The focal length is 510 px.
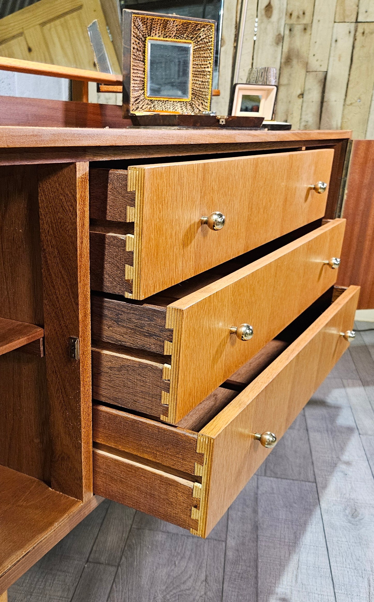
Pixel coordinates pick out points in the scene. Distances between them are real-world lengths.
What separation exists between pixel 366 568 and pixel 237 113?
98 centimetres

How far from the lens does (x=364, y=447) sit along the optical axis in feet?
3.99

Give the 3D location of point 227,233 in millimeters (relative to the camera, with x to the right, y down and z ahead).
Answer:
(57, -95, 715)

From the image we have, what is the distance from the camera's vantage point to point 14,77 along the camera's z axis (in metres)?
1.02

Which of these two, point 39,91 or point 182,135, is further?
point 39,91

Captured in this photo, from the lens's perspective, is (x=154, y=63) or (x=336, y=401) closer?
(x=154, y=63)

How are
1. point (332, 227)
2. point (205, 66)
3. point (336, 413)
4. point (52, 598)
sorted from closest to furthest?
point (52, 598) → point (205, 66) → point (332, 227) → point (336, 413)

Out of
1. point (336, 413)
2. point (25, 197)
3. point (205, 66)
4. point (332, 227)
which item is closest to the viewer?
point (25, 197)

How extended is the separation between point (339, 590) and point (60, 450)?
51cm

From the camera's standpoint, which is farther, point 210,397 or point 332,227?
point 332,227

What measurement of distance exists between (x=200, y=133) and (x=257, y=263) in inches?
9.3

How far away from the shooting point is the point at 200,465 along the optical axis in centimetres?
59

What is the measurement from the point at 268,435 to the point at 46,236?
41cm

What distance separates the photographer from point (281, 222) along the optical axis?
917 mm

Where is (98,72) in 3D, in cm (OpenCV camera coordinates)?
(-18, -47, 104)

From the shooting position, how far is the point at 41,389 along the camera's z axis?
0.63 metres

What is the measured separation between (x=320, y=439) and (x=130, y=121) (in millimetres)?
858

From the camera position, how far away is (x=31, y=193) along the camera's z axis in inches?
22.2

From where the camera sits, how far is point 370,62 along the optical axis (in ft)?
6.38

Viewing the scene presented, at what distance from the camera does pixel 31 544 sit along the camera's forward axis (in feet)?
1.86

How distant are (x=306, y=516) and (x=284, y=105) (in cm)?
164

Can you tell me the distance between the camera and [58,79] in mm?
1126

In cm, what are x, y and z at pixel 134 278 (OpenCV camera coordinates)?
(-6, -2, 55)
